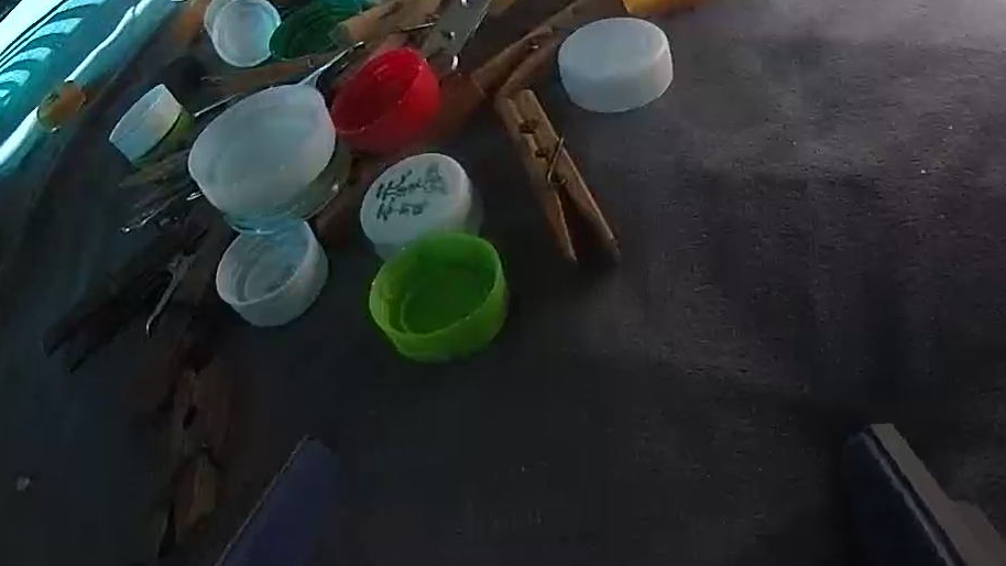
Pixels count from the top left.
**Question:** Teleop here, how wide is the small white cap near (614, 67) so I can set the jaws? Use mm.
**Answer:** Approx. 31 millimetres.

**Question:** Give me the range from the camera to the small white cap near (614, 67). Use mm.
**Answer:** Approx. 177 millimetres.

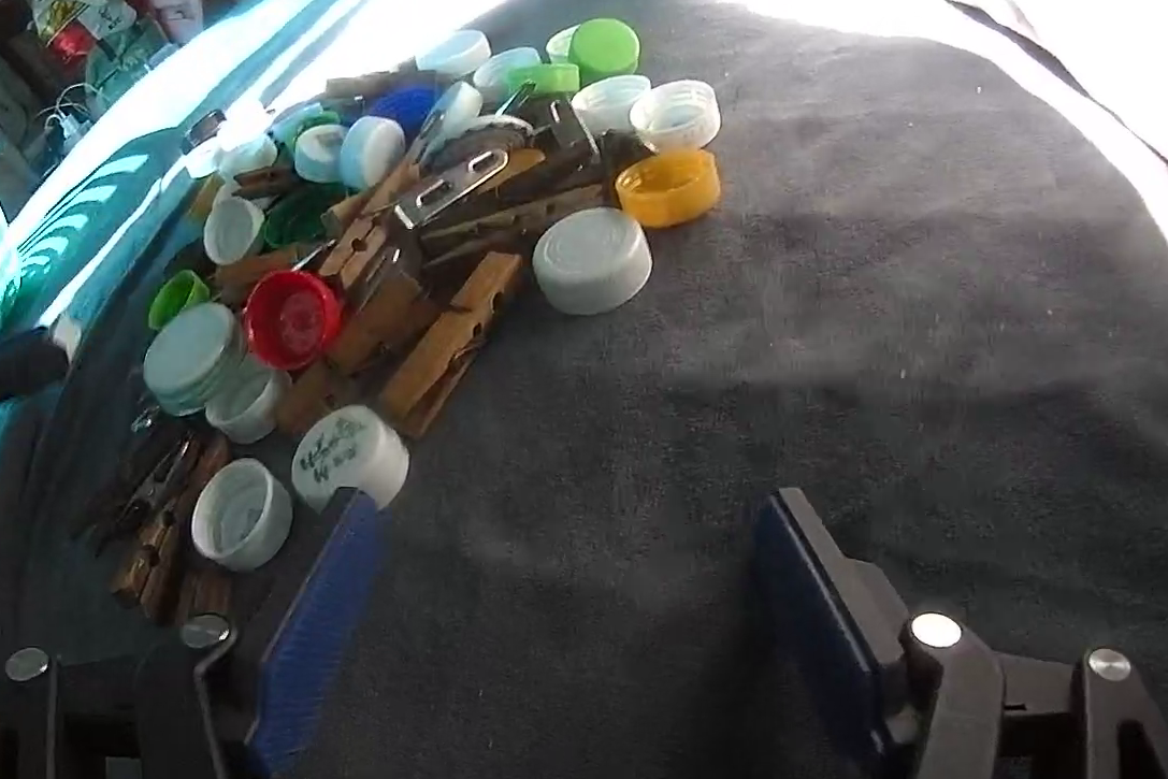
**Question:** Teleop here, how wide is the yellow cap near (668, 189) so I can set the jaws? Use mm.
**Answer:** Approx. 29 millimetres.

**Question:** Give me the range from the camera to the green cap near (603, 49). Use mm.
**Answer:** Approx. 257 millimetres.

